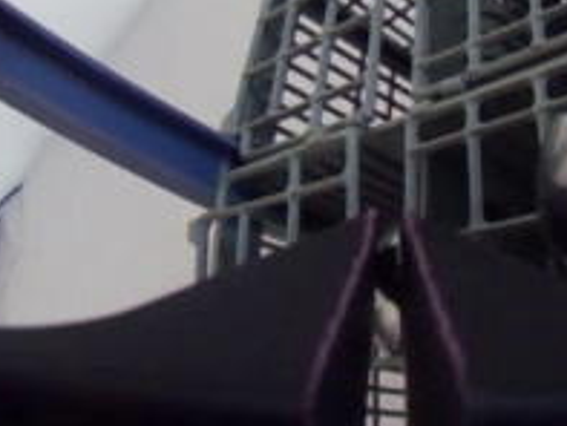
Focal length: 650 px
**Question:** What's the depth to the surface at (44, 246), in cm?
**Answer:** About 65.5 cm

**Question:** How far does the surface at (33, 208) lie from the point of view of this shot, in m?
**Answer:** About 0.728 m

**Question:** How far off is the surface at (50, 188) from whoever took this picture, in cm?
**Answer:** About 70.0 cm

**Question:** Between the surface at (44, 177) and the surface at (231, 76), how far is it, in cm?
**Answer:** About 37.4 cm

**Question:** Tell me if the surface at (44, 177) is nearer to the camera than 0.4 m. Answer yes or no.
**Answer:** No

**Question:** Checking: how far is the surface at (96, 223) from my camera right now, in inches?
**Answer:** About 22.1 in

